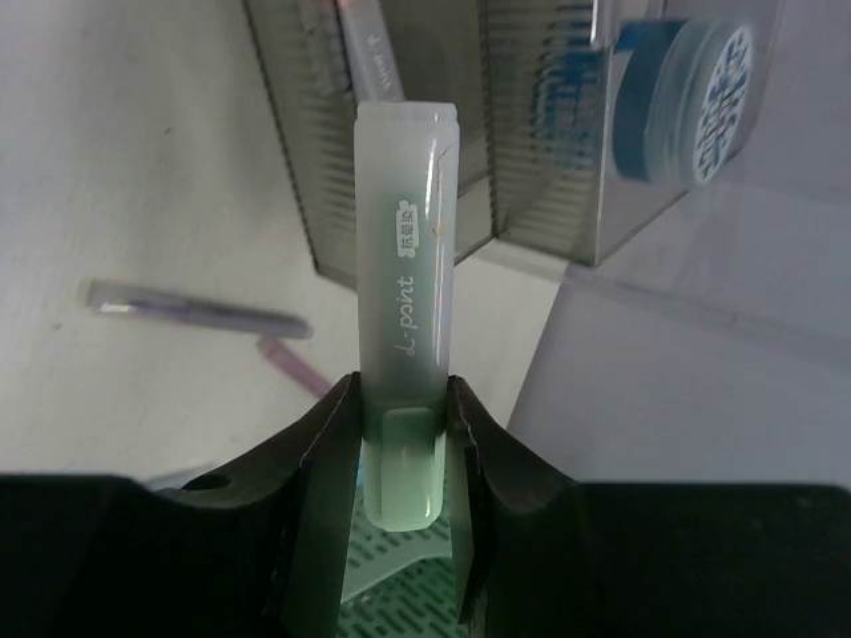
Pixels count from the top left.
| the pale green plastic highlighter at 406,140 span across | 2 centimetres |
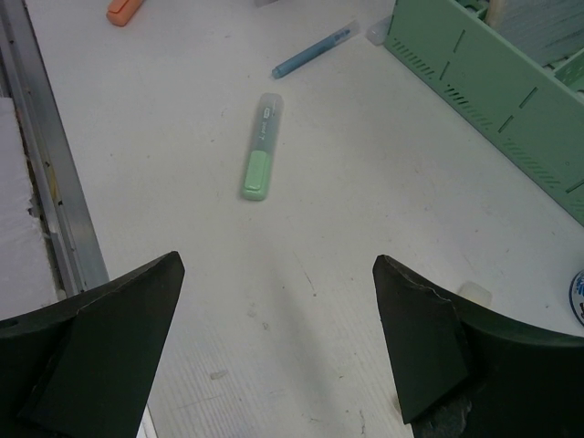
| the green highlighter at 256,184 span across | 2 centimetres |
